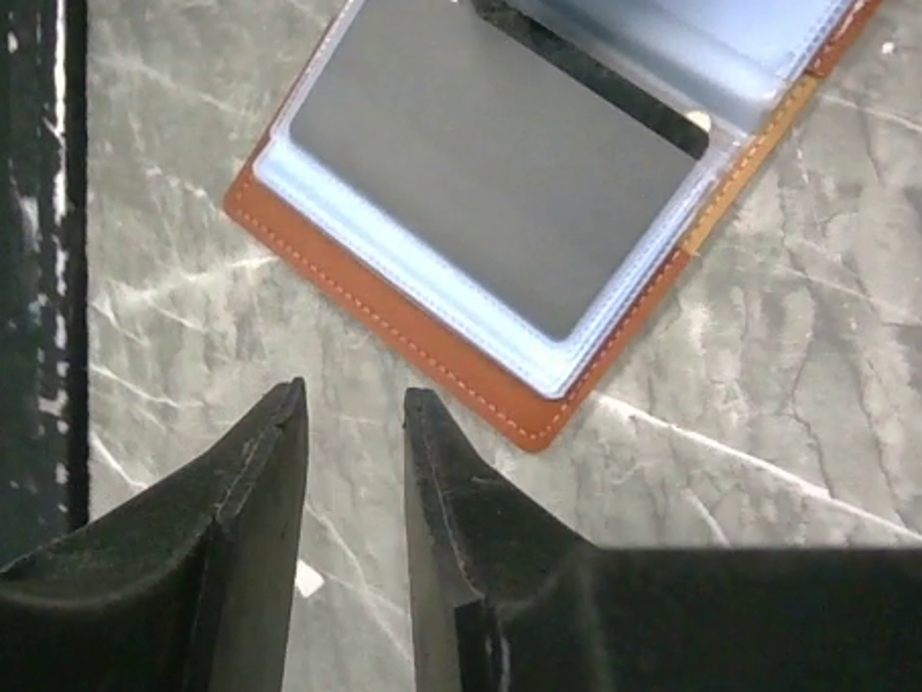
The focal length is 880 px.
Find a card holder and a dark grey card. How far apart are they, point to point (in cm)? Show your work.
Card holder: pixel (730, 33), depth ~ 18.6 cm
Dark grey card: pixel (508, 165), depth ~ 20.4 cm
Gap across the image ~ 5.1 cm
Depth gap = 20.4 - 18.6 = 1.8 cm
Total distance = sqrt(gap across the image**2 + depth gap**2) = sqrt(5.1**2 + 1.8**2) = 5.4 cm
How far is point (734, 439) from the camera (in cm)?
19.1
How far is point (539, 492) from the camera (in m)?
0.209
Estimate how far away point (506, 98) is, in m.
0.204
